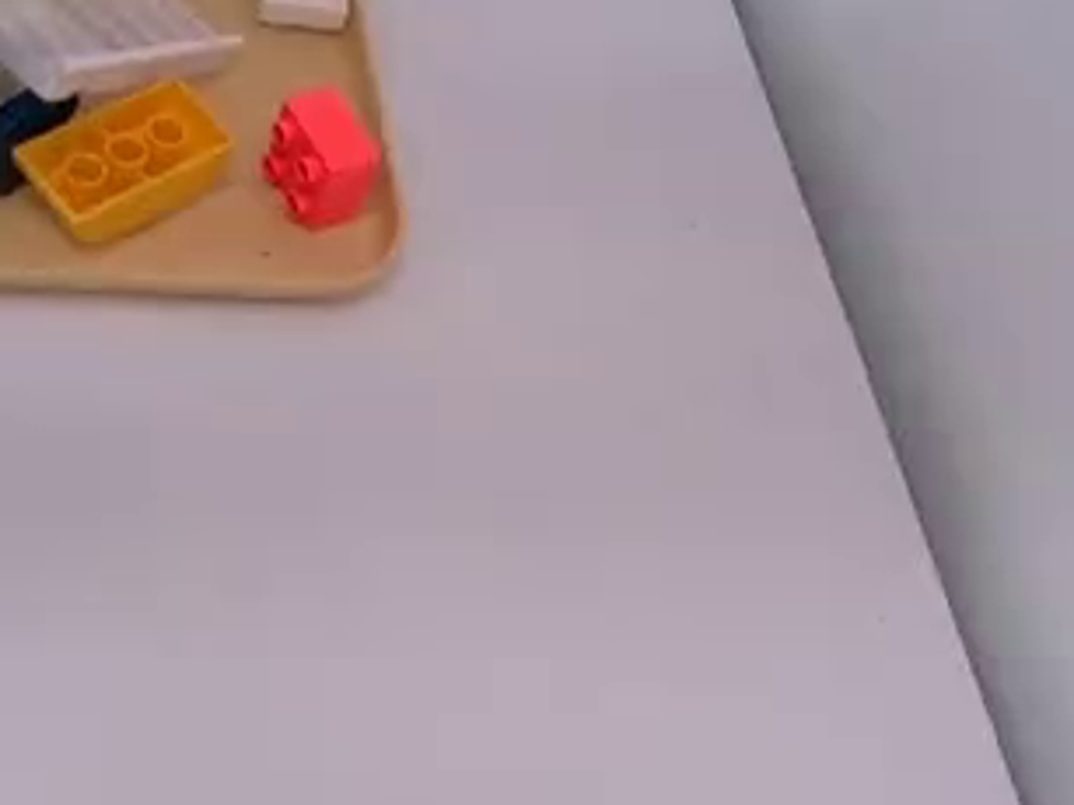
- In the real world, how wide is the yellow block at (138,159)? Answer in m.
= 0.039
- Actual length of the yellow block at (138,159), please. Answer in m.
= 0.062
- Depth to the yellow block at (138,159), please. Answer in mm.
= 438
